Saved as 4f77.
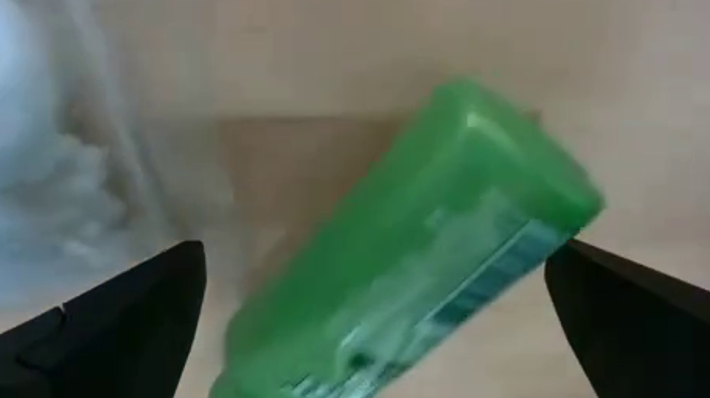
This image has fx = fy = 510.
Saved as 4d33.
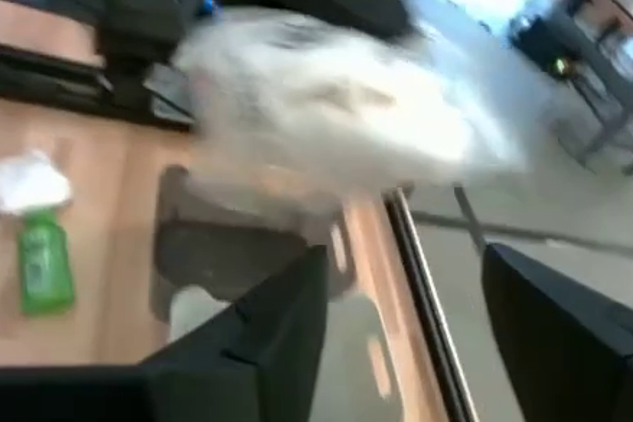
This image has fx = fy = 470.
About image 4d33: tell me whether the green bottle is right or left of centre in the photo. left
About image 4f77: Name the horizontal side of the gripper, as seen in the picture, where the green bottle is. right
